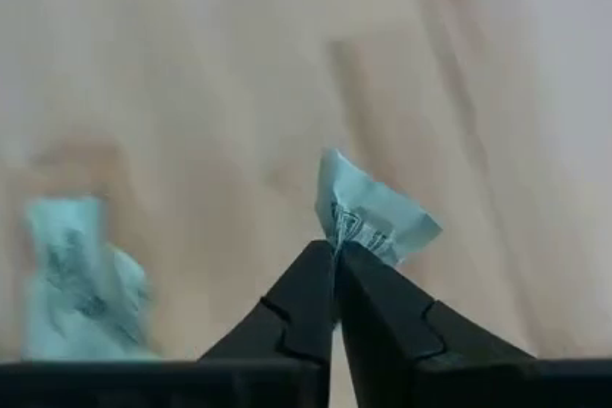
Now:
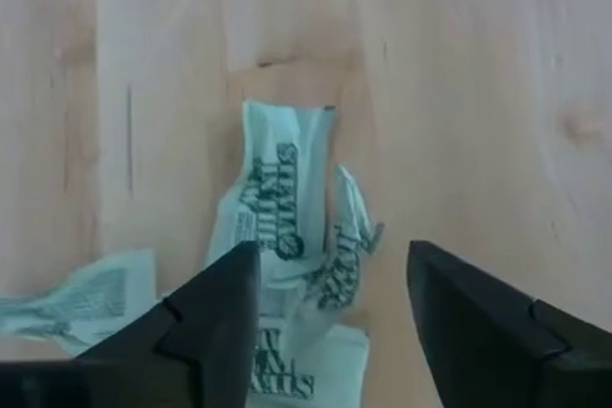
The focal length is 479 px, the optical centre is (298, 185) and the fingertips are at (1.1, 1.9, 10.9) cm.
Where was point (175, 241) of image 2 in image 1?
out of view
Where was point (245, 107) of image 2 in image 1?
[30, 204]
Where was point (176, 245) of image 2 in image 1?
out of view
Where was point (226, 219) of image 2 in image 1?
[37, 297]
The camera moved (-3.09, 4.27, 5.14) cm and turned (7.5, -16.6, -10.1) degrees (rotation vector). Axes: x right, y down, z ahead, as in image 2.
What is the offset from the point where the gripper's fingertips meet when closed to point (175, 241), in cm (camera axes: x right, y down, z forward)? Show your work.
Same point in image 1: out of view, so can't triangulate
Estimated depth ≈ 14.5 cm
Right of the camera = (x − centre x) × depth ÷ focal length = (175 − 298) × 14.5 ÷ 479 = -3.7 cm
Down from the camera = (y − centre y) × depth ÷ focal length = (241 − 185) × 14.5 ÷ 479 = 1.7 cm
Offset = (right, down, depth) − fingertips = (-3.7, 1.7, 14.5) − (1.1, 1.9, 10.9) = (-4.8, -0.2, 3.6) cm
Between the fingers? no
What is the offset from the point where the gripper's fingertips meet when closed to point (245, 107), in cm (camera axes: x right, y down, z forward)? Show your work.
Same point in image 1: (30, 204)
Lens distortion: small
Without the rotation = (30, 204) rotated by (-7.5, 16.6, 10.1) degrees = (184, 231)
Parallax in y = 231 − 107 = 124 px
Pixels from centre = 231 − 185 = 46 px
Depth = (focal length × move down − pixels from centre × move ahead) ÷ parallax = (479 × 4.27 − 46 × 5.14) ÷ 124 = (2045.33 − 236.44) ÷ 124 = 1808.89 ÷ 124 = 14.6 cm
Right of the camera = (x − centre x) × depth ÷ focal length = (245 − 298) × 14.6 ÷ 479 = -1.6 cm
Down from the camera = (y − centre y) × depth ÷ focal length = (107 − 185) × 14.6 ÷ 479 = -2.4 cm
Offset = (right, down, depth) − fingertips = (-1.6, -2.4, 14.6) − (1.1, 1.9, 10.9) = (-2.7, -4.3, 3.7) cm
Between the fingers? no
